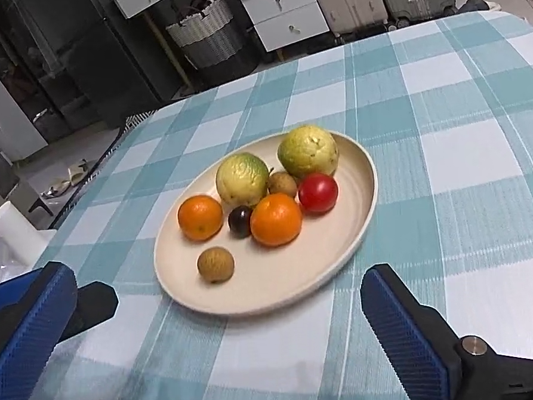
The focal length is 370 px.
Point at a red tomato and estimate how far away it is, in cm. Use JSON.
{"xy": [319, 188], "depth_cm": 30.2}
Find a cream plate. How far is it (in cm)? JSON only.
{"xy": [269, 280], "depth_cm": 28.7}
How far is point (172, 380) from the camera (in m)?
0.259
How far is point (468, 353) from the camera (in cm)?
6.1
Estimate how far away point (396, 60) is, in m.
0.462
